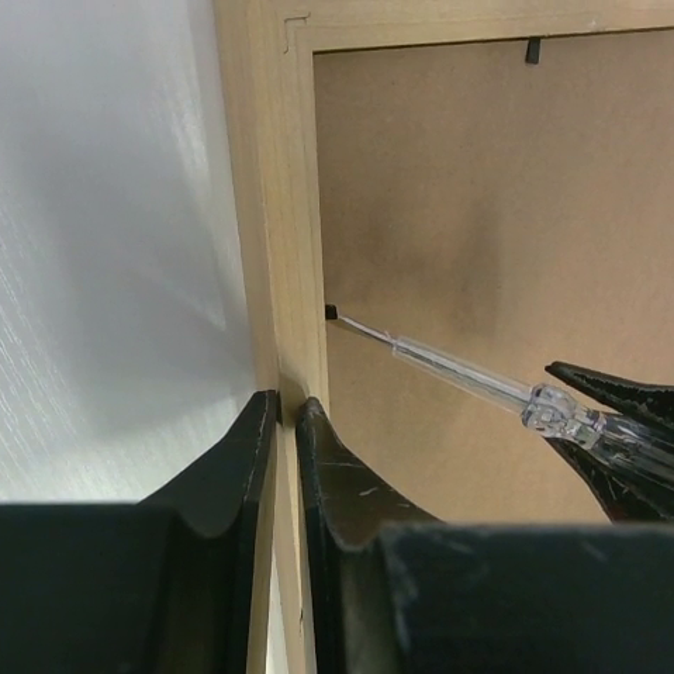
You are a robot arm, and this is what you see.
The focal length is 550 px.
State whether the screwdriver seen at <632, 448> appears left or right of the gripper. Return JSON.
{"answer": "right"}
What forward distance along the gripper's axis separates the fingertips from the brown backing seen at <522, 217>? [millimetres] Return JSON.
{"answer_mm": 63}
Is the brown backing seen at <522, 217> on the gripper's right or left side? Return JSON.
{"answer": "right"}
